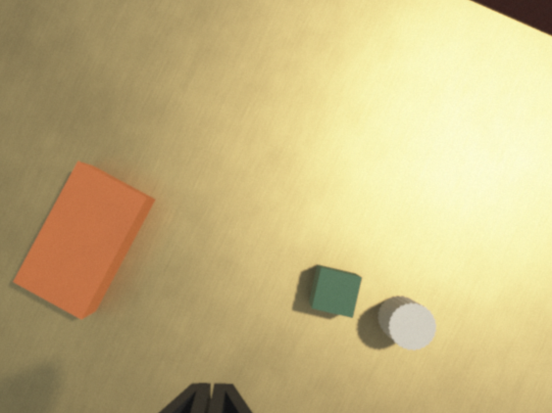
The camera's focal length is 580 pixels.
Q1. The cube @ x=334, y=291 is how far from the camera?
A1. About 30.8 cm

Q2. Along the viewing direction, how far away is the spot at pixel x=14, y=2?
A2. About 33.0 cm

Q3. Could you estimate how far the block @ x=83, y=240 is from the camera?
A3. About 30.2 cm

